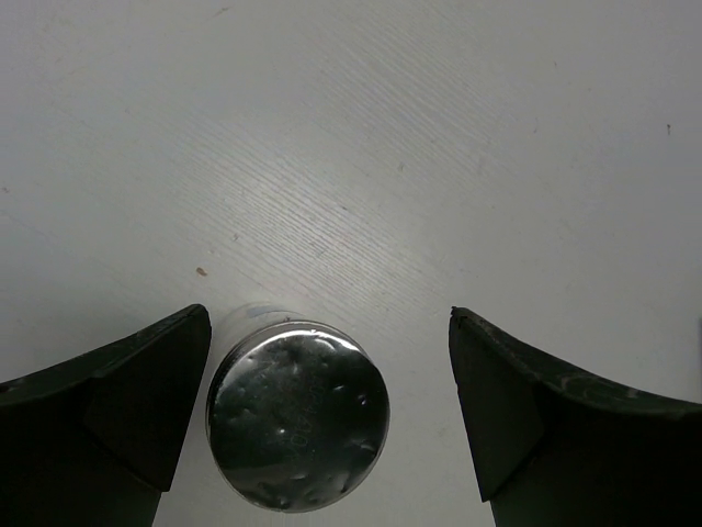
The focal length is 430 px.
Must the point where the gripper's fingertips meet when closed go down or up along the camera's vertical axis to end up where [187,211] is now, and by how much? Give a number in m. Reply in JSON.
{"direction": "up", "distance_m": 0.051}

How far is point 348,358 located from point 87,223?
19.7 centimetres

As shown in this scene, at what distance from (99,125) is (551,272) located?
0.331 meters

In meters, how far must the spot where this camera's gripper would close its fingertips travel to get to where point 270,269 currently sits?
0.135

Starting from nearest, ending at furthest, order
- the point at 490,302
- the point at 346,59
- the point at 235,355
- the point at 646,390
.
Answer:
the point at 235,355 → the point at 346,59 → the point at 490,302 → the point at 646,390

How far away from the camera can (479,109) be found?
323 millimetres

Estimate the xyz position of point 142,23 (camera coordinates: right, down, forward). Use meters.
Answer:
(-0.123, -0.150, 0.261)

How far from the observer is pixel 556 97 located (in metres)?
0.343

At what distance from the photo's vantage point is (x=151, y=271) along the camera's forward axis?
0.258m

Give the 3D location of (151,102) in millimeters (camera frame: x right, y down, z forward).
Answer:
(-117, -101, 261)

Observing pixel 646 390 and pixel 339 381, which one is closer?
pixel 339 381

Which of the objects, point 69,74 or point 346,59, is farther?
point 346,59

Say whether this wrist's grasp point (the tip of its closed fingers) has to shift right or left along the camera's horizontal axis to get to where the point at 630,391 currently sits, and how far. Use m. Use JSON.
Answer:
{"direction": "right", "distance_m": 0.058}

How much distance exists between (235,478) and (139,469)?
34mm

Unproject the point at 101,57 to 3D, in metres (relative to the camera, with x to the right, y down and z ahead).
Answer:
(-0.144, -0.125, 0.255)

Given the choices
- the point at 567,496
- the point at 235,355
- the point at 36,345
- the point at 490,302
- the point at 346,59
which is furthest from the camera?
the point at 490,302

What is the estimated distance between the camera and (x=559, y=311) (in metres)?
0.337

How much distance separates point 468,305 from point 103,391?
270 mm

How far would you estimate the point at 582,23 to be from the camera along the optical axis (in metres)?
0.352

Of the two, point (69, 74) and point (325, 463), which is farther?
point (69, 74)

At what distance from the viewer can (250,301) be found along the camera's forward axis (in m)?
0.274

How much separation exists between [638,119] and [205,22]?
355 mm

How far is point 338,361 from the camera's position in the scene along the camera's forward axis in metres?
0.134

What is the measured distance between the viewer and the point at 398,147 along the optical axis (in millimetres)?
304

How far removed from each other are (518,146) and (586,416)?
0.307 m

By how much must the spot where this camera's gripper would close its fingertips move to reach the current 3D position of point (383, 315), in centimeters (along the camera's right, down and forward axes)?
(3.3, 1.6, 14.8)

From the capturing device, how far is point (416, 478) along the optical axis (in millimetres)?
300
